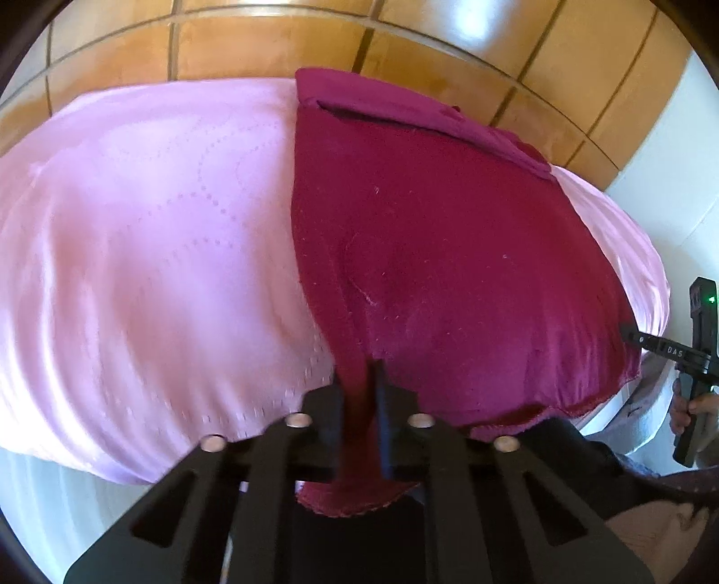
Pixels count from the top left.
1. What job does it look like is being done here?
Folding or spreading out cloth.
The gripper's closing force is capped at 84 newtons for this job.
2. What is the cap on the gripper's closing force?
The closing force is capped at 84 newtons.
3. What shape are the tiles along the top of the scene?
The tiles look rectangular, though the lens makes them appear curved.
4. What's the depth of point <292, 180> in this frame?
About 188 mm.
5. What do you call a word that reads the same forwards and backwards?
It is called a palindrome.
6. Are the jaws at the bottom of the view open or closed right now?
The jaws are slightly open, with a narrow gap between them.
